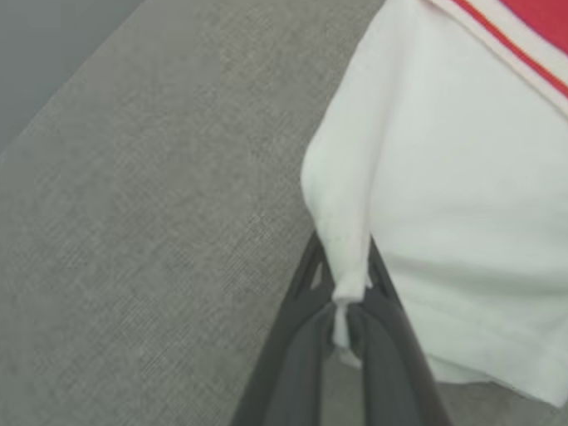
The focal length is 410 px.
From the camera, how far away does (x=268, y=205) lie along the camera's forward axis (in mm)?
183

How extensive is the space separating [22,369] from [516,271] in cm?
21.0

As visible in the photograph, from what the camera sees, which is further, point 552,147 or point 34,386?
point 34,386

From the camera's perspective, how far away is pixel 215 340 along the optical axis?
6.86 inches

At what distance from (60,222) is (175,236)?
63 millimetres

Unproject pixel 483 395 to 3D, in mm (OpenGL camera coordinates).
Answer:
(76, -70, -148)

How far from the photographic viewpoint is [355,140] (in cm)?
11.4

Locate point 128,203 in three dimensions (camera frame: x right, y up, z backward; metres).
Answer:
(-0.074, 0.005, -0.201)

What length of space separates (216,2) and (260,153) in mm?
98

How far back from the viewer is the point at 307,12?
0.677ft

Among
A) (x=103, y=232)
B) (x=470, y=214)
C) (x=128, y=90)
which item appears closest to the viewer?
(x=470, y=214)

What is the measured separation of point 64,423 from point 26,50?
1.198 feet

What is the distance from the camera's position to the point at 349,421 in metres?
0.152

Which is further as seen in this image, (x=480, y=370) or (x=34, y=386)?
(x=34, y=386)

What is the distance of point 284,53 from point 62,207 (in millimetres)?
134

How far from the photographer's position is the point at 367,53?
0.420 ft

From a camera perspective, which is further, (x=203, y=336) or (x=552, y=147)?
(x=203, y=336)

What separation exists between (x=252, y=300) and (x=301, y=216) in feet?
0.136

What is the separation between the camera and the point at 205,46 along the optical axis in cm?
21.8

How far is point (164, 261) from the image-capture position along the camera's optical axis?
0.616 feet

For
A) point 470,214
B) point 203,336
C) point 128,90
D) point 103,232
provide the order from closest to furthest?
1. point 470,214
2. point 203,336
3. point 103,232
4. point 128,90

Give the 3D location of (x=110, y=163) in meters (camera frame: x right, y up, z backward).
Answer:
(-0.087, 0.025, -0.211)

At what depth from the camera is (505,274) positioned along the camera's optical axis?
0.388 feet
